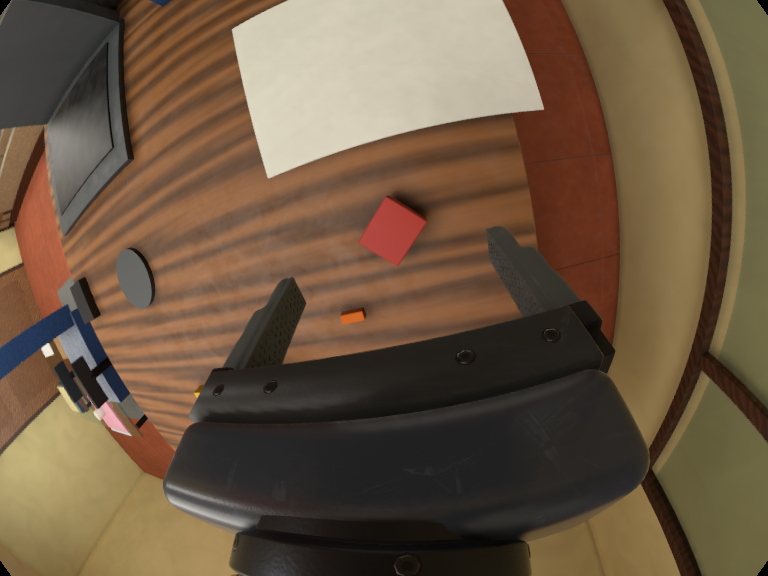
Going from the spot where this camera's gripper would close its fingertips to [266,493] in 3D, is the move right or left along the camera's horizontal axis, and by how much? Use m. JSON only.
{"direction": "left", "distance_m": 0.026}

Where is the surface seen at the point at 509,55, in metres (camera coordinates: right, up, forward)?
(0.169, 0.314, 0.266)

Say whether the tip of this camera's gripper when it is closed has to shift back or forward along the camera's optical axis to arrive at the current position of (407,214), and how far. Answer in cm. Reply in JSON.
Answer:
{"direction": "forward", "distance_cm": 18.1}

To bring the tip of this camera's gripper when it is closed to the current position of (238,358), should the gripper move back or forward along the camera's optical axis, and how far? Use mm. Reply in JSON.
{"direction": "back", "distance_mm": 51}

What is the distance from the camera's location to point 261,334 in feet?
0.385

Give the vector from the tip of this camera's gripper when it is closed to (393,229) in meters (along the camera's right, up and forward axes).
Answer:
(0.009, 0.061, 0.190)

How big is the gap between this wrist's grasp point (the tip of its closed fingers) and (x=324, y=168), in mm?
261

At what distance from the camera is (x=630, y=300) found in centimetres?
101.8

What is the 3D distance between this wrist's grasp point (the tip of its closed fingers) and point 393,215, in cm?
19.9

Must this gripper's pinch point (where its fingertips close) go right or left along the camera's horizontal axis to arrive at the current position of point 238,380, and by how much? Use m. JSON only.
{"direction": "left", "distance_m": 0.046}

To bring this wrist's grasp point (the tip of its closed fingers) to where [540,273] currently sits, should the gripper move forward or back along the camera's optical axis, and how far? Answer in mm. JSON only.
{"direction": "back", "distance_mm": 61}

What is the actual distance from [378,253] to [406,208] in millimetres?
67

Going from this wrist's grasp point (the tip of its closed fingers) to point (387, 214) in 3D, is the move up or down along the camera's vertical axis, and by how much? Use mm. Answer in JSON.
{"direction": "up", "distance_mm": 79}

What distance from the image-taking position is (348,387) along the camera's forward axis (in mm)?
62

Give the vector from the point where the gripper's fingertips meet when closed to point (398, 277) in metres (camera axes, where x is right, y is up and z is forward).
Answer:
(0.017, 0.004, 0.246)

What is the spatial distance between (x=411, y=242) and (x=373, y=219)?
0.055 metres

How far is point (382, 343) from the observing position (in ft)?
1.459

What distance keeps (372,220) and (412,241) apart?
5.6 cm

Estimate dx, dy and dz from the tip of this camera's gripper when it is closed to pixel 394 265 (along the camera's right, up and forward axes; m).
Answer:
(0.012, 0.020, 0.240)

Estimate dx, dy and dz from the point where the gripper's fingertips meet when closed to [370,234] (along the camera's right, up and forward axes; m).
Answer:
(-0.020, 0.056, 0.194)
